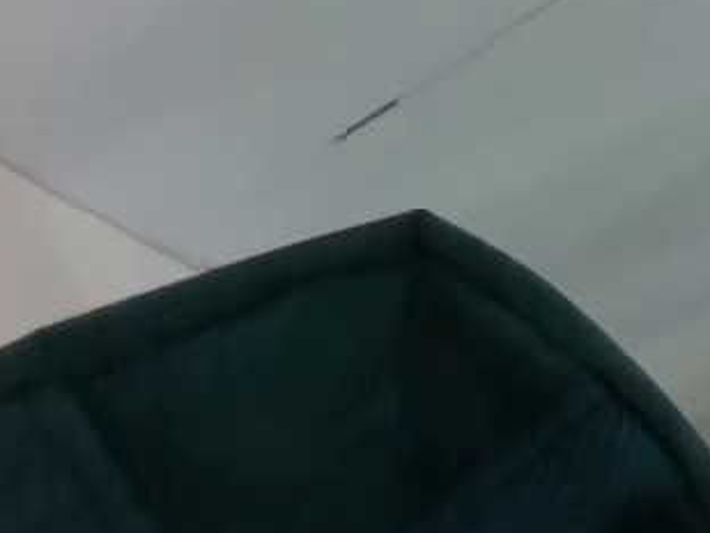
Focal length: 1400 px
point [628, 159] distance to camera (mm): 884
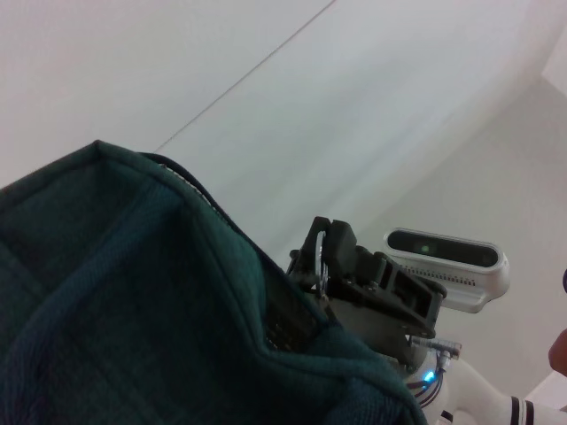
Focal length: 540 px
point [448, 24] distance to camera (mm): 936
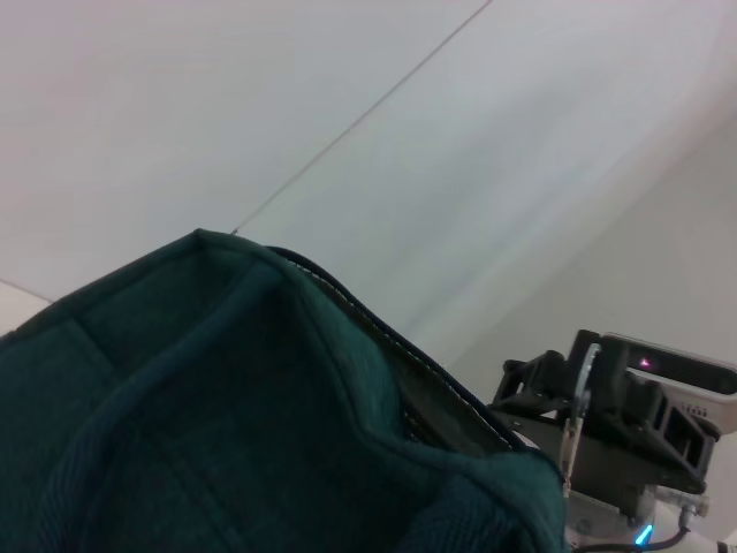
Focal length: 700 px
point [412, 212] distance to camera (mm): 890
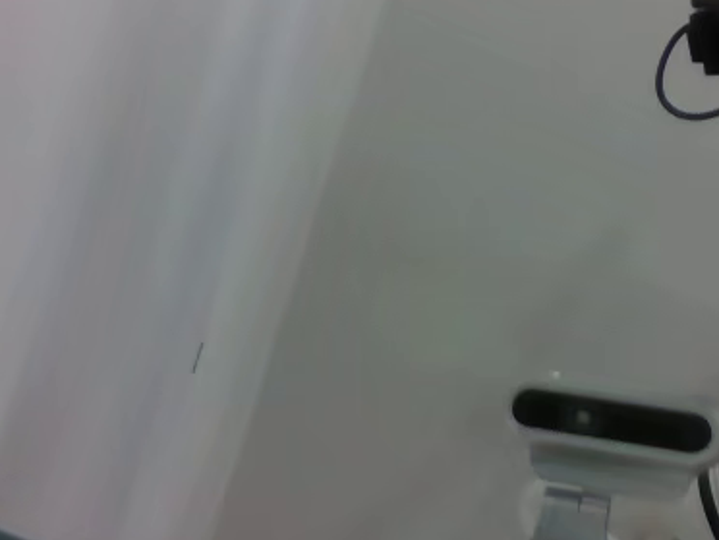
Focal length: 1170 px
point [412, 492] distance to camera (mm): 1695
